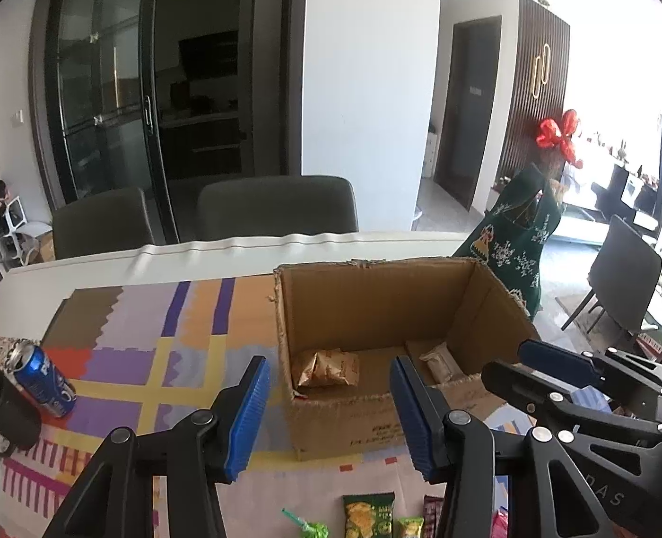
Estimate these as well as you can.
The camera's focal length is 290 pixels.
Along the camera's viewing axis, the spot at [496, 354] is 281 mm out.
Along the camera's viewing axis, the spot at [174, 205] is 2519 mm out.
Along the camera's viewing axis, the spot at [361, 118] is 1196 mm out.
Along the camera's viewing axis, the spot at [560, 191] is 1988 mm out.
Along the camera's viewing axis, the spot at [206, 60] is 2491 mm out.
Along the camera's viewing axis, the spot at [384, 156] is 1322 mm out.
